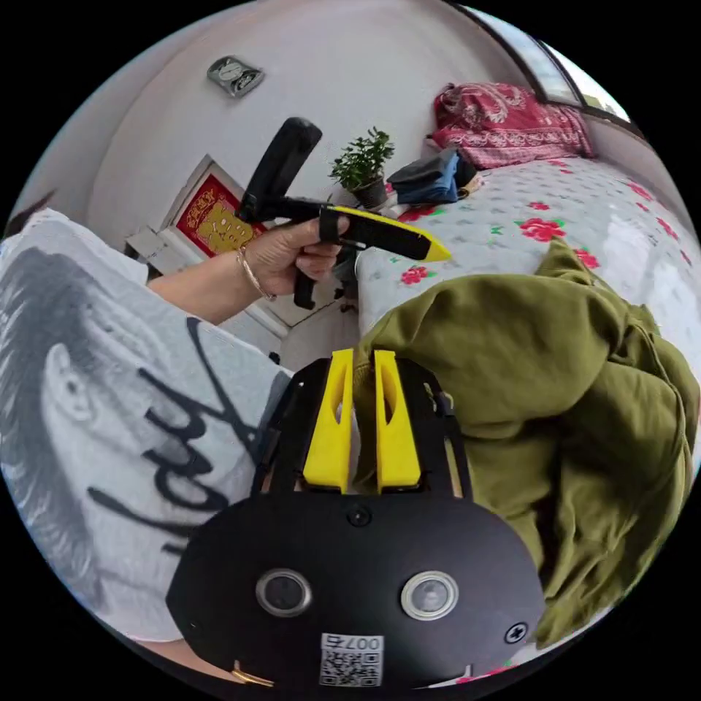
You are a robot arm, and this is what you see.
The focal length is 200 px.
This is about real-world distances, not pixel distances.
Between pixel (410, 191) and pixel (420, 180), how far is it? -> My estimate is 6.0 centimetres.
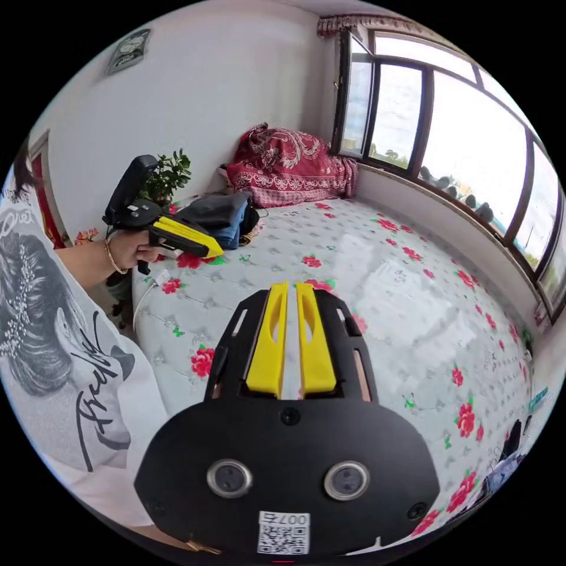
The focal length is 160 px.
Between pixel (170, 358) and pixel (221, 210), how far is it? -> My estimate is 49.6 centimetres.
